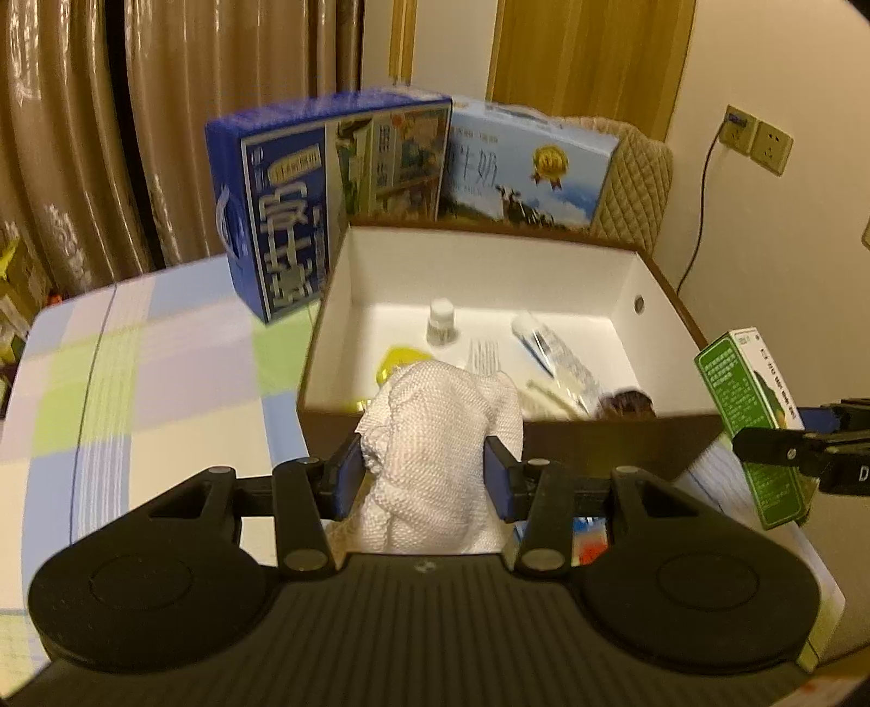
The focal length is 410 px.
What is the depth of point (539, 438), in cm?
25.1
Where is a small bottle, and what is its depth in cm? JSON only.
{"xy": [441, 322], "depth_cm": 41.9}
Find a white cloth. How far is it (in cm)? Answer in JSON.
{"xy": [441, 452], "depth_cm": 13.2}
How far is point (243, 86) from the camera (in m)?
1.035
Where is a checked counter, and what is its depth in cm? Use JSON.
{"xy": [136, 392], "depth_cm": 35.5}
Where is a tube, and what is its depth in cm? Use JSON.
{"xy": [550, 348], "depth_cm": 42.7}
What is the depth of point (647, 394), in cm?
40.4
